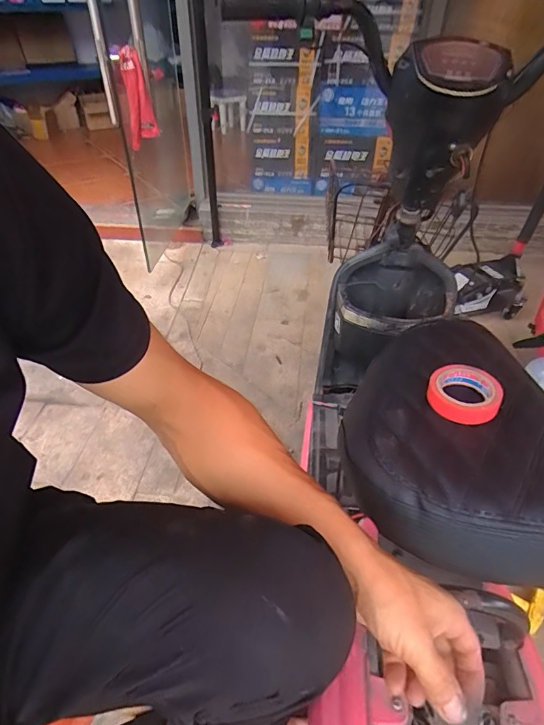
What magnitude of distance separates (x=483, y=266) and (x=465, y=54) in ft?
4.18

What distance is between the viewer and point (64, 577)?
321 millimetres

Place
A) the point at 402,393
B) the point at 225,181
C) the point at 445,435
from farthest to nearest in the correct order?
the point at 225,181, the point at 402,393, the point at 445,435

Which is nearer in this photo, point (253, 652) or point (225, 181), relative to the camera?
point (253, 652)

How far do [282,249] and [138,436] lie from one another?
3.689ft

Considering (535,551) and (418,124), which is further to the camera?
(418,124)

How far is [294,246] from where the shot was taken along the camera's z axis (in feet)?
6.47

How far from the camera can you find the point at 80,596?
1.021 feet

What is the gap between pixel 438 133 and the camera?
61.6cm

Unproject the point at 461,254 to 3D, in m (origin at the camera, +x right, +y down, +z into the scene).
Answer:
(0.903, -0.514, 2.100)

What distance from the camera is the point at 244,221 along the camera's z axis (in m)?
1.97

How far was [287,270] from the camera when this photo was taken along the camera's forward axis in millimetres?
1889

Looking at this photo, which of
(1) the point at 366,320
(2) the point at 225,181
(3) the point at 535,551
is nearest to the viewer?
(3) the point at 535,551

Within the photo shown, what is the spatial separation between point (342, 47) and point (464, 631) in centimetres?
168.5

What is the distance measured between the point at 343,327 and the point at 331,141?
1274 millimetres

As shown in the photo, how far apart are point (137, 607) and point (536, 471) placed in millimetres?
292

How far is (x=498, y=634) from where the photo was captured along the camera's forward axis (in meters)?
0.42

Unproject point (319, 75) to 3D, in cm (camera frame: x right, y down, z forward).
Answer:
(17.5, -106.6, 163.5)

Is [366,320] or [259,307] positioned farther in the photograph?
[259,307]

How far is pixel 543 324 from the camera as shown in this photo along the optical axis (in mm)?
1632

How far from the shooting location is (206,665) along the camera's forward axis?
25.4cm

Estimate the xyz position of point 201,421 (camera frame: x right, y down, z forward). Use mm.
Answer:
(-60, 50, 375)

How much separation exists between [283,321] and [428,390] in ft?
4.27
